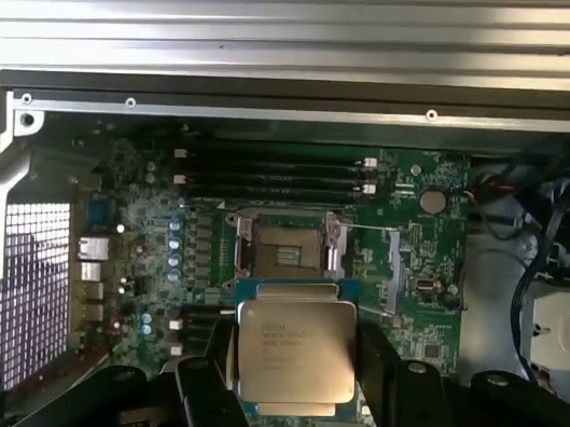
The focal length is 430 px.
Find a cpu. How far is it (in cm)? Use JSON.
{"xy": [296, 353], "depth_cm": 13.4}
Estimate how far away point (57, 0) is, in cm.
37.4
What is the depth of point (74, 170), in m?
0.280
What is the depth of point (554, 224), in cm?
30.3
